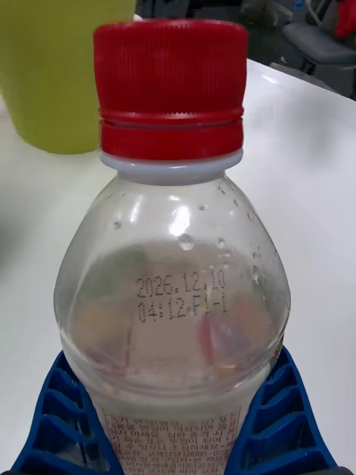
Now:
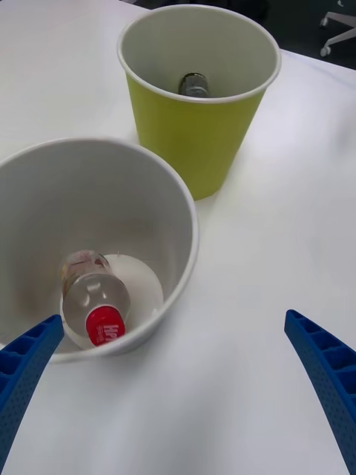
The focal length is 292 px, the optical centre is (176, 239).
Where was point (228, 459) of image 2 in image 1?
out of view
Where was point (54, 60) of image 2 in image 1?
out of view
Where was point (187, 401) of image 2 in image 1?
out of view
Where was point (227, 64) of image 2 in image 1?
out of view
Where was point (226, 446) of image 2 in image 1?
out of view
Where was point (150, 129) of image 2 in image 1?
out of view
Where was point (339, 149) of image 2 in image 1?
[253, 129]
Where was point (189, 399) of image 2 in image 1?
out of view
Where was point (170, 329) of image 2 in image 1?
out of view
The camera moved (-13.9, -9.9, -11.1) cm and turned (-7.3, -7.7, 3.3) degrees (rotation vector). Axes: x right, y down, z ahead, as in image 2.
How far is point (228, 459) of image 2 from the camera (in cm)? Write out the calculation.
Same point in image 1: out of view, so can't triangulate
Depth by eye ~ 35.4 cm
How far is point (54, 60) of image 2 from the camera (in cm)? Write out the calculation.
Same point in image 1: out of view, so can't triangulate
Depth by eye ~ 68.5 cm
